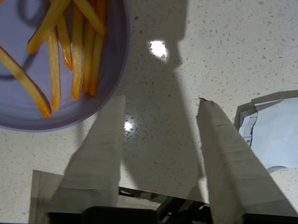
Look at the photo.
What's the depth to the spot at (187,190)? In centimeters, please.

about 32.5 centimeters

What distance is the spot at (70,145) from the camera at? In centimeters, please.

about 27.3 centimeters

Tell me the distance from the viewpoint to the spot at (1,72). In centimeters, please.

about 21.7 centimeters

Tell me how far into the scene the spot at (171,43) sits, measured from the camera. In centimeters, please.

about 22.1 centimeters

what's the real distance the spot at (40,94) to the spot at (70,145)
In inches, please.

about 3.1 inches

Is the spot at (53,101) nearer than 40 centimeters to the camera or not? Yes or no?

yes

